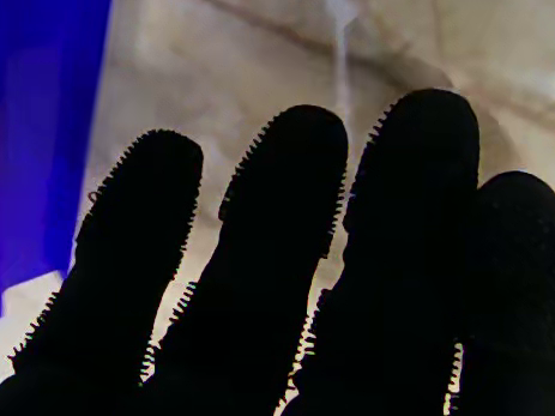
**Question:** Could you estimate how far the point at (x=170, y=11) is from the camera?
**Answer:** 14.5 cm

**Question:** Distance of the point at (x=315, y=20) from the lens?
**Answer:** 12.9 cm

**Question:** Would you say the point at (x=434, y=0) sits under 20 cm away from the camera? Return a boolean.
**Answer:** true

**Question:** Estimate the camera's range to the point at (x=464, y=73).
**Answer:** 12.2 cm

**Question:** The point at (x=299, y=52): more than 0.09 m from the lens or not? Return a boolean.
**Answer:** true

